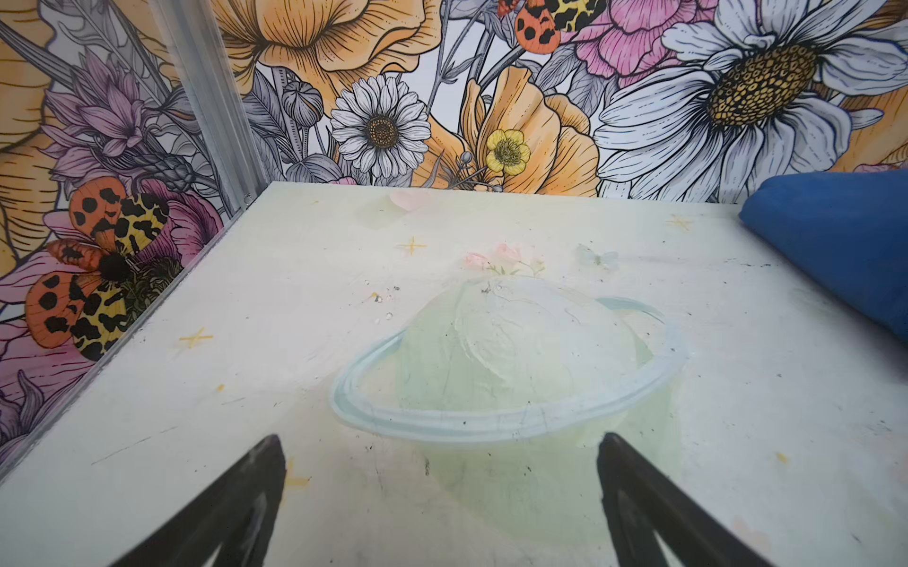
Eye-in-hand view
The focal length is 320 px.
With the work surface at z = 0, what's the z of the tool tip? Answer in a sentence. The drop is 101 mm.
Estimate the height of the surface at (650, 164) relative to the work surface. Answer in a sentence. It's 38 mm up.
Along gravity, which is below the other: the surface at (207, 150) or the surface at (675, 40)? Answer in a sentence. It's the surface at (207, 150).
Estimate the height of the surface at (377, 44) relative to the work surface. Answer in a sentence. Its height is 145 mm.
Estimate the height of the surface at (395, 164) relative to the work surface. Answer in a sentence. It's 15 mm up.
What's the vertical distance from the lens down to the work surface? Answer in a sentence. It's 201 mm up.
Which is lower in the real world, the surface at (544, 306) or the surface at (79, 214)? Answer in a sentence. It's the surface at (544, 306).
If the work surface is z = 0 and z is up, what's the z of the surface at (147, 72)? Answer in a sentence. It's 125 mm up.
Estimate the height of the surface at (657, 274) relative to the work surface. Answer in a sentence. Its height is 0 mm.
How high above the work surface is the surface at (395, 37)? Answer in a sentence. Its height is 152 mm.
